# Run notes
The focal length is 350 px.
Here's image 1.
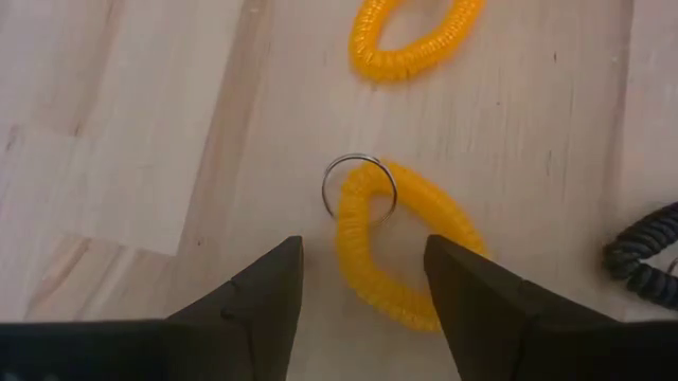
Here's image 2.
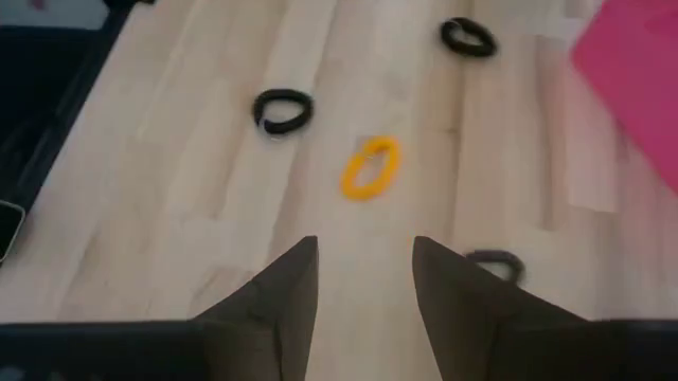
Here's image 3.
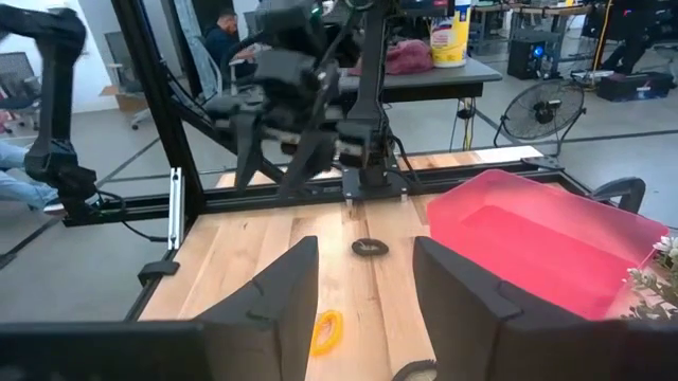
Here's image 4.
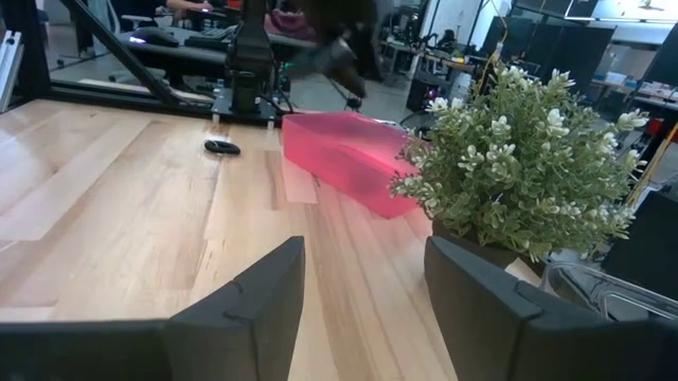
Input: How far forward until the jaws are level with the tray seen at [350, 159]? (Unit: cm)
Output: about 37.5 cm
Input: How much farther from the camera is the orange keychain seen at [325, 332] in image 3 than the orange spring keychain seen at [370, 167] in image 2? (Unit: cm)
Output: 13.4 cm
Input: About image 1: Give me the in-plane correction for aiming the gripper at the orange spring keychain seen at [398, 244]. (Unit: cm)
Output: 0.7 cm to the right, 0.8 cm up
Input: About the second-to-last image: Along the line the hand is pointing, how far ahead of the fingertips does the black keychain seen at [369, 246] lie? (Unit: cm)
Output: about 39.0 cm
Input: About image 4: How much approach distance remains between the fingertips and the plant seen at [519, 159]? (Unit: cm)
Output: about 13.8 cm
